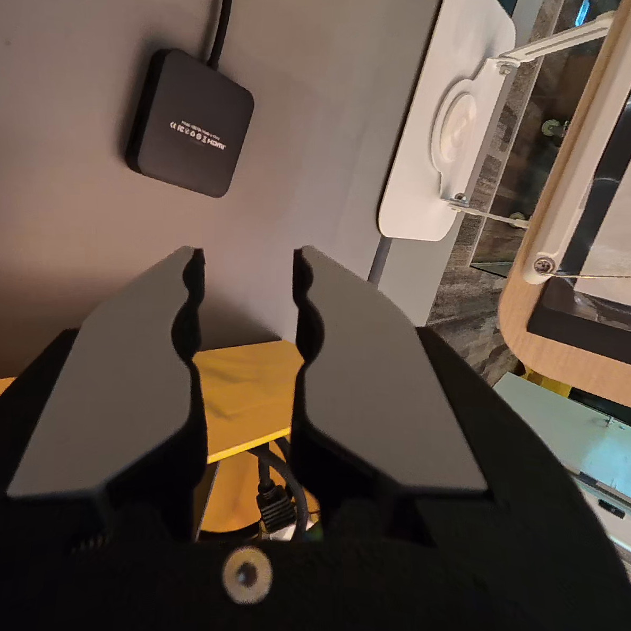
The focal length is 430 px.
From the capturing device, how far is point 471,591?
0.055 metres

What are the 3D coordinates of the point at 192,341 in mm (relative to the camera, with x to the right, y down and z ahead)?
(-31, 6, 104)

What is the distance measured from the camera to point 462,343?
333.3 cm

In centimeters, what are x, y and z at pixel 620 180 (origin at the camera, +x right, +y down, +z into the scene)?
(18.8, -8.9, 29.5)

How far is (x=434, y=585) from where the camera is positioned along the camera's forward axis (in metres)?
0.055

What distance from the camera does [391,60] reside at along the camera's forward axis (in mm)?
321

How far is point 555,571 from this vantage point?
62 mm

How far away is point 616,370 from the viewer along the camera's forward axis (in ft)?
1.076

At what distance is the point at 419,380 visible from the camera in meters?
0.087

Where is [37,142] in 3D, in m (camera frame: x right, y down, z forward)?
(-0.121, -0.075, 0.163)

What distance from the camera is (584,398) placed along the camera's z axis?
17.639 ft

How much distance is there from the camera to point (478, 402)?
0.275ft
